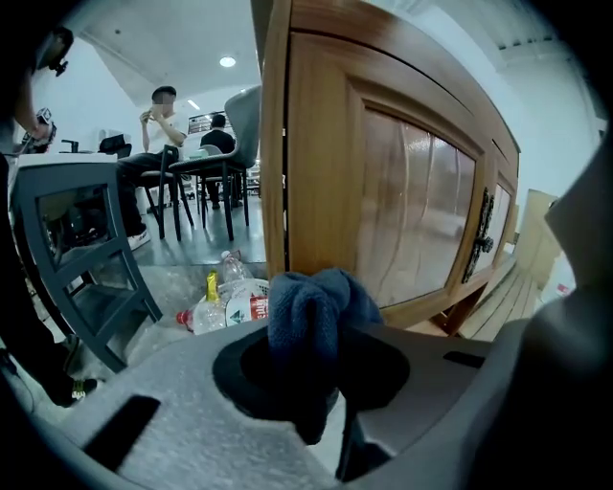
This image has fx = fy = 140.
Estimate depth: point (277, 262). Round it. Answer: 9cm or so.
How much depth separates point (293, 115) from point (171, 249)? Round it. Answer: Around 57cm, I think.
From the camera's point of view, is point (340, 170) or point (271, 273) farther away? Answer: I think point (271, 273).
Find the depth of point (434, 195). Round it. Answer: Its depth is about 10cm.
